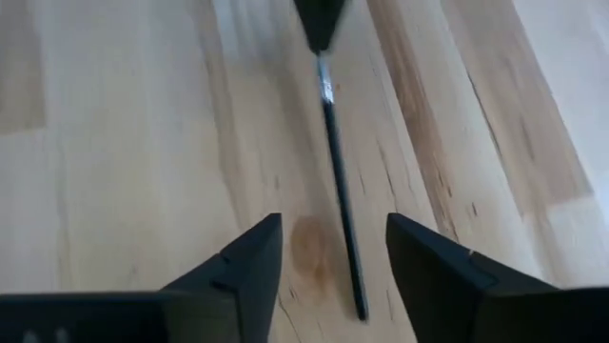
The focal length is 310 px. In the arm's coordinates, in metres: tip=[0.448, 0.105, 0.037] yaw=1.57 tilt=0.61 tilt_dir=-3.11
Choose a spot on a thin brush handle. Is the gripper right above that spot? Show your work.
Thin brush handle: pixel (324, 77)
Spot straight below the gripper: (333, 232)
Error right in the image ~ -0.004 m
Error up in the image ~ 0.081 m
Image right, in the arm's axes = (cos(yaw), sin(yaw)) = (cos(1.57), sin(1.57)) = (0.001, 1.000)
Image up, in the arm's axes = (-sin(yaw), cos(yaw)) = (-1.000, 0.001)
Move = error right * image right + error up * image up = -0.004 * (0.001, 1.000) + 0.081 * (-1.000, 0.001) = (-0.081, -0.004) m
Goal = tip + move = (0.448, 0.105) + (-0.081, -0.004) = (0.367, 0.101) m
Distance to move = sqrt((-0.081)**2 + (-0.004)**2) = 0.081 m
Lined up (within 0.02 m)? 0.081 >= 0.02, so no
